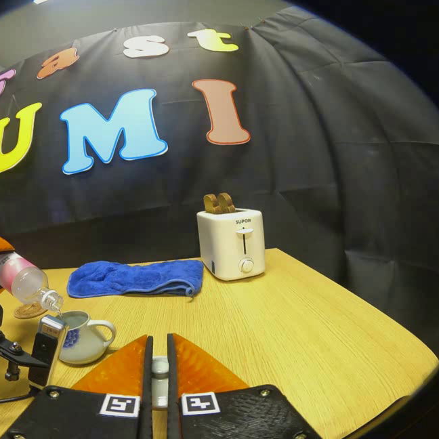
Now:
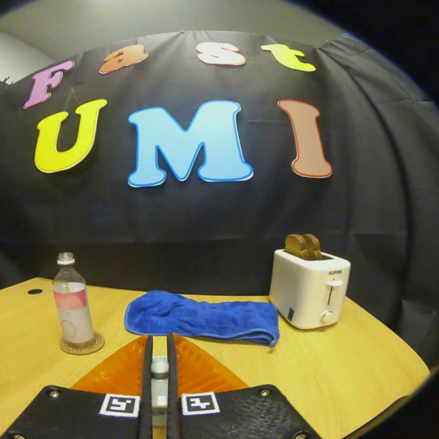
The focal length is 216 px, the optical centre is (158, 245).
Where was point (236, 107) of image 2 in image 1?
[152, 93]
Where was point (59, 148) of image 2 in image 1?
[3, 150]
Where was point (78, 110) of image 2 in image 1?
[18, 114]
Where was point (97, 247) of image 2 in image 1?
[43, 231]
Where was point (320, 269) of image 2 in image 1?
[227, 219]
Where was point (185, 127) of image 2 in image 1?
[107, 117]
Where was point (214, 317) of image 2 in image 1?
[141, 275]
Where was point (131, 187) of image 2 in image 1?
[66, 175]
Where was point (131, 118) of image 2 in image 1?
[62, 115]
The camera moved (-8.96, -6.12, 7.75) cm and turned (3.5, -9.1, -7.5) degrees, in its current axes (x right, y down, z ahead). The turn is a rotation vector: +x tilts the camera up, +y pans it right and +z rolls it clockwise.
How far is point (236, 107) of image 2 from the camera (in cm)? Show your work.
Match in image 1: (152, 93)
Lens distortion: too large to triangulate
Depth by eye ≈ 49.7 cm
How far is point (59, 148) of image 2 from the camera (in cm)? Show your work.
Match in image 1: (3, 150)
Lens distortion: too large to triangulate
Depth by eye ≈ 65.3 cm
